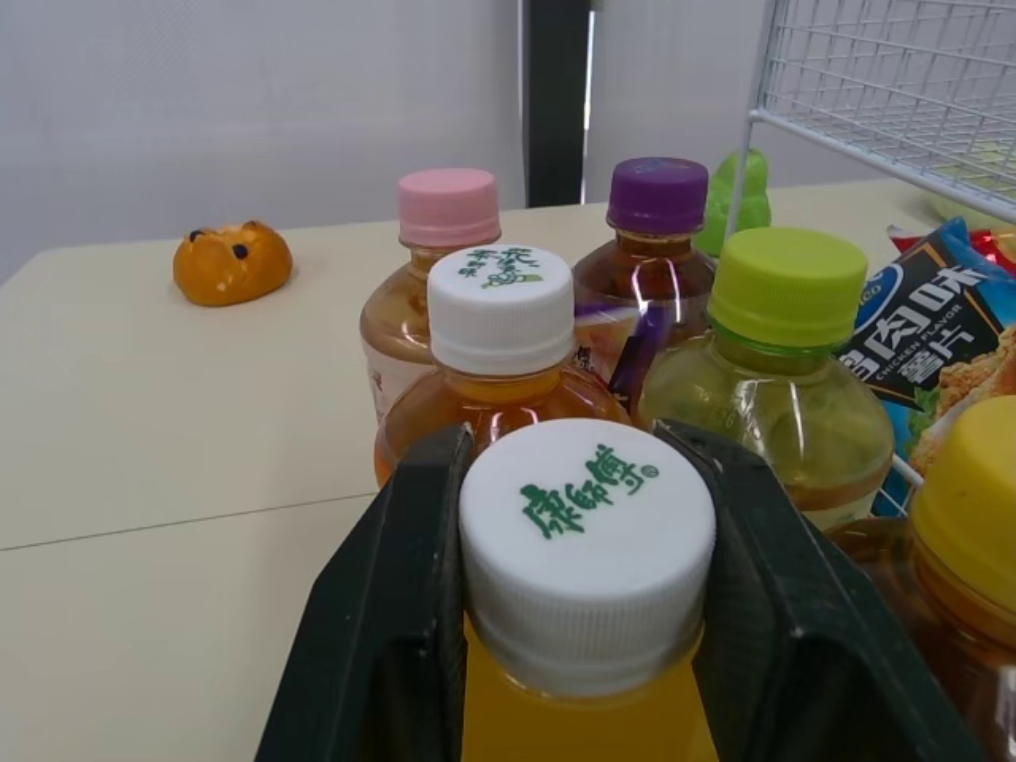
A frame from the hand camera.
The side of the image the white cap near (588, 583) must move toward to reach the green pear-shaped toy near (756, 215) is the right.
the pink-cap bottle near (446, 205) is the destination; in depth from the camera, the white cap near (588, 583) goes farther
the depth move for the green pear-shaped toy near (756, 215) to reach the pink-cap bottle near (446, 205), relative to the camera, is closer
For the yellow bottle near (940, 564) to get to the pink-cap bottle near (446, 205), it must be dragged across the image to the left.
The vertical direction in the picture that takes the white cap near (588, 583) to the pink-cap bottle near (446, 205) is up.
the pink-cap bottle near (446, 205) is the destination; in depth from the camera, the yellow bottle near (940, 564) goes farther
